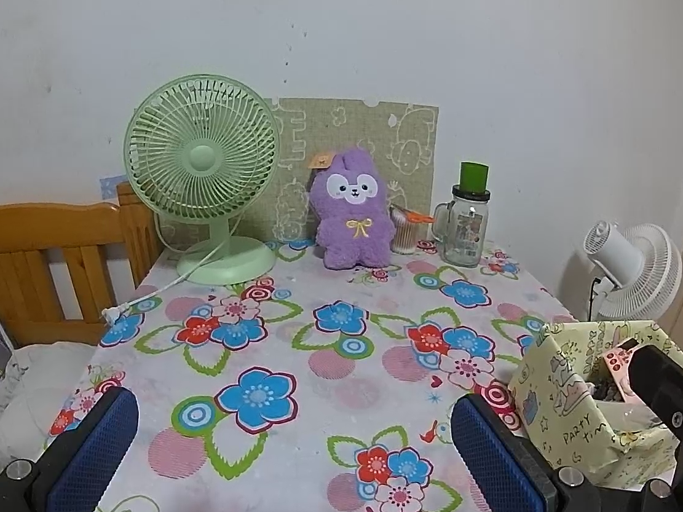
Q1. will need to grip the purple plush toy, how wide is it
[millimetres]
A1. 125 mm

Q2. Which has the larger distance to the camera, the purple plush toy or the green desk fan?
A2. the purple plush toy

Q3. Give me the depth of the small cup. [millimetres]
A3. 681 mm

Q4. At what distance from the camera does the green lid appear? [millimetres]
A4. 585 mm

Q5. Give the 3D distance separating the flowered table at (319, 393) and the small cup at (406, 233). [millimetres]
A5. 408 mm

Q6. what is distance of the flowered table to the camera
[millimetres]
A6. 380 mm

